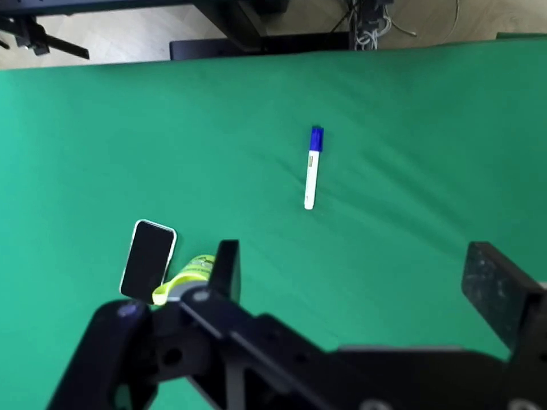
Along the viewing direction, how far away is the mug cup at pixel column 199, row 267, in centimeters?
Approximately 67.6 centimeters
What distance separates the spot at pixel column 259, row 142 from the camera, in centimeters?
Approximately 68.5 centimeters
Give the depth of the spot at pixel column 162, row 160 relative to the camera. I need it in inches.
Approximately 27.9 inches
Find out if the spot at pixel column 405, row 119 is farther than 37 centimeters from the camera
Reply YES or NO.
YES
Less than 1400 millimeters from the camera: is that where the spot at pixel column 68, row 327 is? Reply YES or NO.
YES
